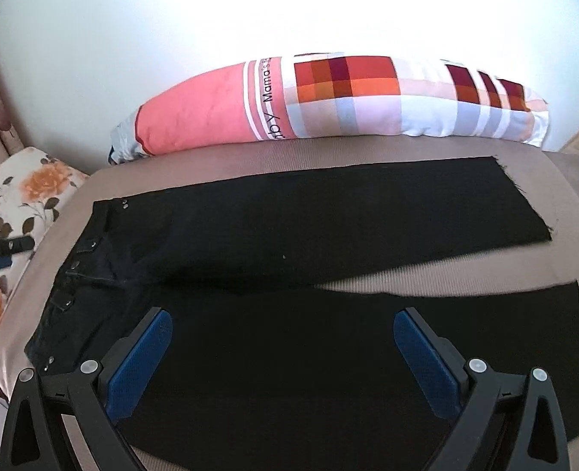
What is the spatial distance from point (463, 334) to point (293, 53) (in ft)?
1.67

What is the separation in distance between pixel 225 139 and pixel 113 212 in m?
0.26

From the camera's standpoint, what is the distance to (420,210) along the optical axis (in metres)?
0.31

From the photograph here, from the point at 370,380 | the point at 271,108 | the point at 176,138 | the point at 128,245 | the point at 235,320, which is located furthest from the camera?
the point at 176,138

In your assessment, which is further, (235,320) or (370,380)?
(235,320)

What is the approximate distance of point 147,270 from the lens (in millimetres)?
299

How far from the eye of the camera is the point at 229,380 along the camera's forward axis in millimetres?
210

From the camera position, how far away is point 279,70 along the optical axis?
39.9 centimetres

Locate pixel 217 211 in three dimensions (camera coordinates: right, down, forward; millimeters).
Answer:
(-102, -35, 369)

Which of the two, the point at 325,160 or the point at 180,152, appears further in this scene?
the point at 180,152

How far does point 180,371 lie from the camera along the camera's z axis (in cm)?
21.9

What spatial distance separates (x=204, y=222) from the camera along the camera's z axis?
35.5 centimetres

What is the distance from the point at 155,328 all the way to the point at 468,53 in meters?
0.60

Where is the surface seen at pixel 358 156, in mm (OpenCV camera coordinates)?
(114, -129, 414)

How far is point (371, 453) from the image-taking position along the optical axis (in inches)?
5.75

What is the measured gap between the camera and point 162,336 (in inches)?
3.93

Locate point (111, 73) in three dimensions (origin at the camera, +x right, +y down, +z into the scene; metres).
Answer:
(-0.458, -0.421, 0.475)

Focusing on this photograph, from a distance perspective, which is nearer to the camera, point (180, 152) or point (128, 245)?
point (128, 245)

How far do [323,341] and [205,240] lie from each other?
0.19 m

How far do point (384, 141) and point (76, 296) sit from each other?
1.886ft

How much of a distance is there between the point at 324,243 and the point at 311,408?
0.17m

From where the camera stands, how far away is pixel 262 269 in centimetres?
28.5

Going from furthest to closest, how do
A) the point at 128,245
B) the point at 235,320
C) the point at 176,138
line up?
the point at 176,138 > the point at 128,245 > the point at 235,320
